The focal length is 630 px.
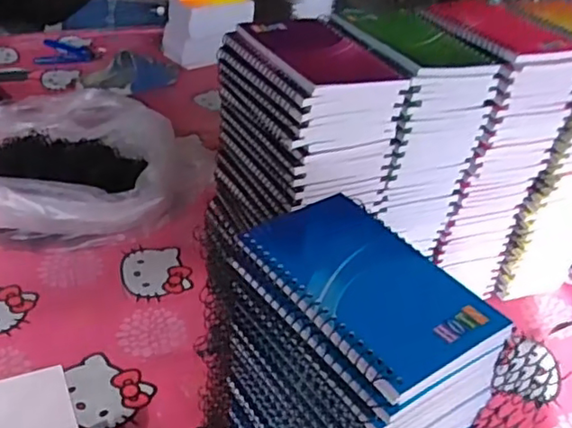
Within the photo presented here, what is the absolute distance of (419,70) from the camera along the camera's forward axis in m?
0.47

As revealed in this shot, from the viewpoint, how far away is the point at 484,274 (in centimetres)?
68.9

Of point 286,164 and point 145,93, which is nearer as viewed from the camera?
point 286,164

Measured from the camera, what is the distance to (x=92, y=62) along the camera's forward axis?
1114 mm

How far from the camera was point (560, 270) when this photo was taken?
2.394 feet

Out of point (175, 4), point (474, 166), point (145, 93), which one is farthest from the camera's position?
point (175, 4)

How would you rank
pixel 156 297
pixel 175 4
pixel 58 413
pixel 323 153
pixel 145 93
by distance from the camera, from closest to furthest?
pixel 323 153, pixel 58 413, pixel 156 297, pixel 145 93, pixel 175 4

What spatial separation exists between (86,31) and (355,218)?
1.03 m

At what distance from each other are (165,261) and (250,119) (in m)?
0.25

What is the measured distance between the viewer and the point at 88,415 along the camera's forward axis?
1.698 ft

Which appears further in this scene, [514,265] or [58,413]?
[514,265]

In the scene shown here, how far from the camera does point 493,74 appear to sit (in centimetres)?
50.7

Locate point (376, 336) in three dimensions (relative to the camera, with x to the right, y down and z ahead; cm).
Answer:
(4.3, 5.9, 30.2)

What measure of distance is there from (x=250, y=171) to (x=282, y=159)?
0.06m

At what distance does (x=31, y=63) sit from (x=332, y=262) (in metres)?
0.95

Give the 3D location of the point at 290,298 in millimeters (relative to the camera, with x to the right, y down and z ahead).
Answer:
(2, 44, 325)

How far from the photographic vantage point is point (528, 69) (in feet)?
1.72

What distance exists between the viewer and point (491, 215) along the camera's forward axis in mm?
640

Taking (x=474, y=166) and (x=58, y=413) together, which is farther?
(x=474, y=166)

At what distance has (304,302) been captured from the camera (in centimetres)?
31.9

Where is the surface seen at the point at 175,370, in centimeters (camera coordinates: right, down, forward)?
(-10.2, 14.4, 56.8)

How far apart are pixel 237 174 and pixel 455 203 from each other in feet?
0.68

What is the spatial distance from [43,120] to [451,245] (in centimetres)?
54.1
